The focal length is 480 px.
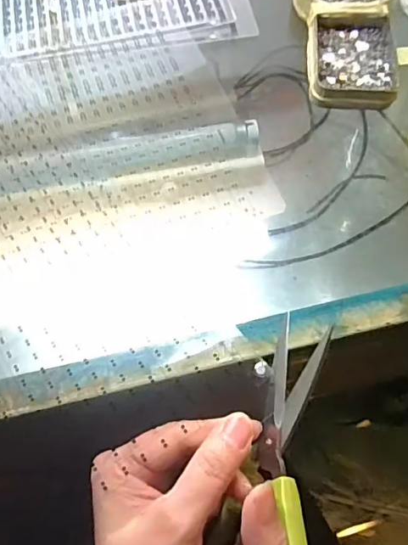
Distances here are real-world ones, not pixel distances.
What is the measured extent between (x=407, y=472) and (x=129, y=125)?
0.945m

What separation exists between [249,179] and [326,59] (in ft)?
0.440

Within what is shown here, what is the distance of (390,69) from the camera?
0.380 meters

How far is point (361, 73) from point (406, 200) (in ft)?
0.665

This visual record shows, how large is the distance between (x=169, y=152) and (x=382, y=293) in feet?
0.567

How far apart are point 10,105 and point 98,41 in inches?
3.90

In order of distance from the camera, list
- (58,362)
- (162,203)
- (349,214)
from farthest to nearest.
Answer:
(349,214) → (162,203) → (58,362)

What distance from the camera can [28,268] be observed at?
0.976 ft

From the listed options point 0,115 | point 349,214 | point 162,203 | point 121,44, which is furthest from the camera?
point 349,214

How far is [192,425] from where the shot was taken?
0.247m

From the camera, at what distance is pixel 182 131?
1.167ft

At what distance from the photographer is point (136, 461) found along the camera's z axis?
0.238 meters

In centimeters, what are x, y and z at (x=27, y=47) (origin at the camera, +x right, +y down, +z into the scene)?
(-15.3, -19.4, 39.7)

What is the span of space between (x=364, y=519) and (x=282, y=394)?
0.837m

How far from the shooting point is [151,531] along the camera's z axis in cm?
21.1

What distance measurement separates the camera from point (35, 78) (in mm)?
378

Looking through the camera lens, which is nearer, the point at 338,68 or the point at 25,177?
the point at 25,177

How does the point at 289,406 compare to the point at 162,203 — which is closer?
the point at 289,406

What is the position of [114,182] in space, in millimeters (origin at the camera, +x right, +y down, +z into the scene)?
(-63, -63, 330)

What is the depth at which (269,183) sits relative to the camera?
33.6cm

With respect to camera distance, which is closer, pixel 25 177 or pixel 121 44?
pixel 25 177

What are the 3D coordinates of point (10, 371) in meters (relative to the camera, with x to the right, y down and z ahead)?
(-0.112, 0.057, 0.265)

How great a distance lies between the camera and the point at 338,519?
94.8 centimetres
